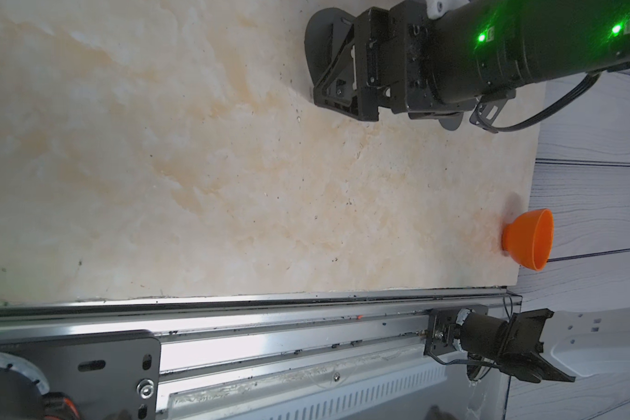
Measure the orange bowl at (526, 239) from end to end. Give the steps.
Real size ≈ 9.6 cm
Endpoints: (523, 265), (531, 211)
Size in the image = √((531 - 523)² + (265 - 211)²) = 55 px
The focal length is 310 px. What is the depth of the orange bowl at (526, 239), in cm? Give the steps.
Depth = focal length × real size / size in the image = 310 × 9.6 / 55 = 54.1 cm
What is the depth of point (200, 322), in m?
0.258
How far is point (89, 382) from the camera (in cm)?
20.7
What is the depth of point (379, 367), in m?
0.409
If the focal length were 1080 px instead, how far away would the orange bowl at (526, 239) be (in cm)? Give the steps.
Depth = focal length × real size / size in the image = 1080 × 9.6 / 55 = 188.5 cm
